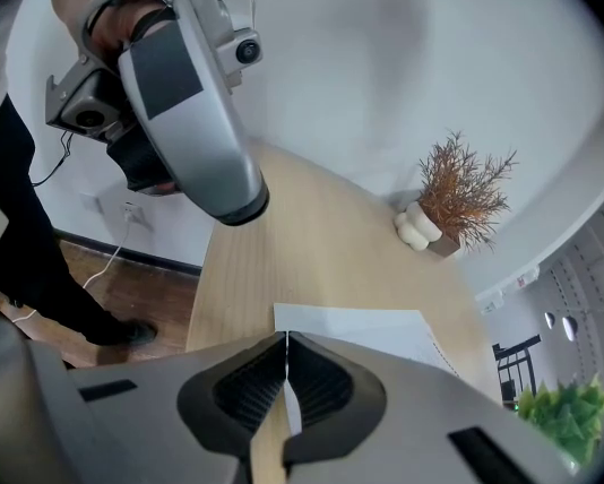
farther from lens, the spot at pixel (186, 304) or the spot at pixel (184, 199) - the spot at pixel (186, 304)
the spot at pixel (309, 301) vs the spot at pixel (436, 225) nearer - the spot at pixel (309, 301)
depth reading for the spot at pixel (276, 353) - 90 millimetres
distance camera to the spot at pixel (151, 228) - 514 millimetres
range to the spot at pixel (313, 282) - 183 millimetres
